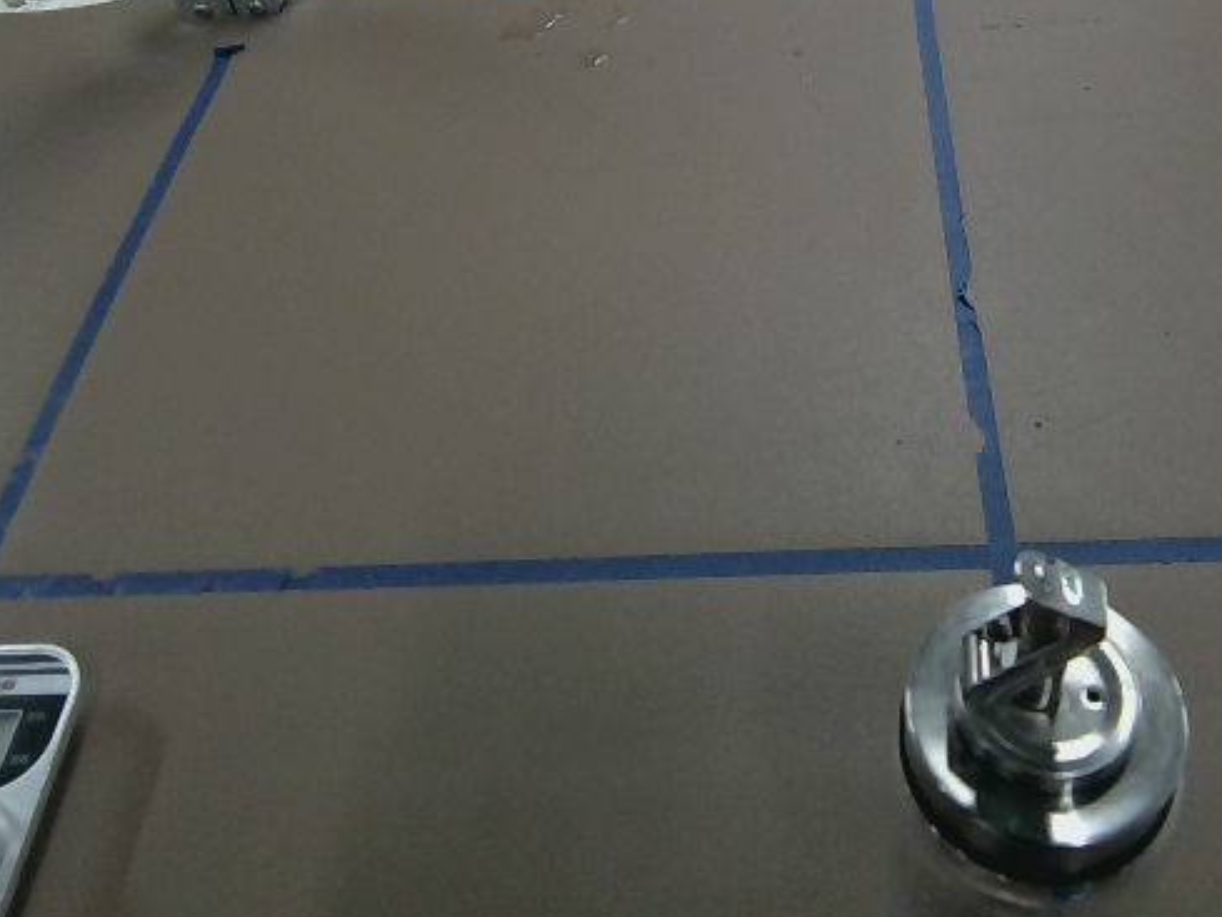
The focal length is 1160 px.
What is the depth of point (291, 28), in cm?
67.1
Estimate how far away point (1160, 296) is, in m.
0.49
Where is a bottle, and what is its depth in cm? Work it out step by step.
Location: (1045, 718)
Opposite edges: (929, 828), (1156, 643)
Size in pixels = sqrt((1156 - 929)^2 + (828 - 643)^2) = 293 px
Physical size ≈ 5.5 cm
Depth = focal length * physical size / size in pixels = 1160 * 5.5 / 293 = 21.8 cm
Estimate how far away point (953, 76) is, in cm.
59.8
